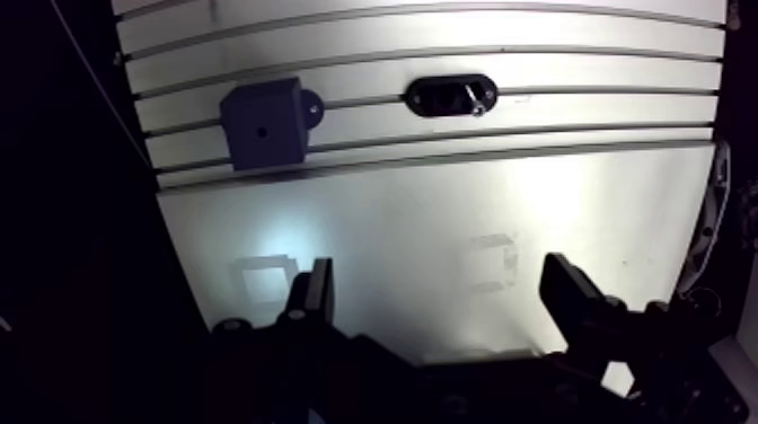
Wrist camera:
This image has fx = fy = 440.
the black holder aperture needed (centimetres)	4.6
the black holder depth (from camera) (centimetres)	45.5
